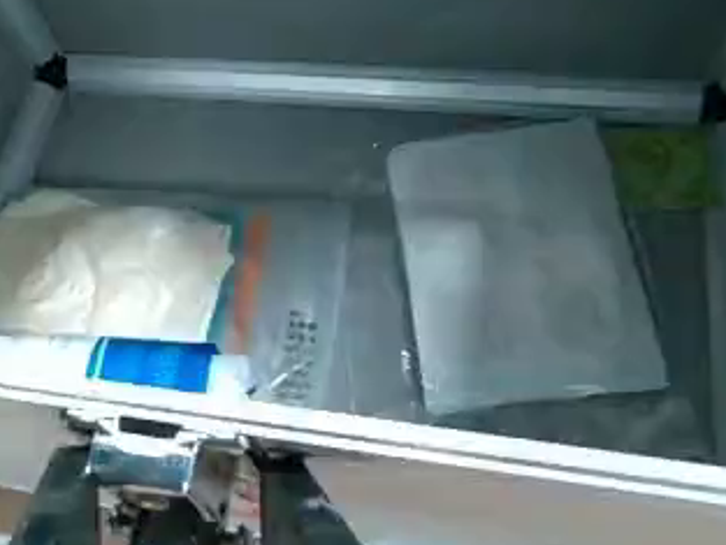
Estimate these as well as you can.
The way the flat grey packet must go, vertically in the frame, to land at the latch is down.
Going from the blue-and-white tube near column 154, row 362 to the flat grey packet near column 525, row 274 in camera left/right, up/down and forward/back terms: 10.7 centimetres to the right, 2.2 centimetres up and 1.8 centimetres forward.
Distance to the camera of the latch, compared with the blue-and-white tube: closer.
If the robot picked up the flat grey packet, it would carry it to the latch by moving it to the left in the frame.
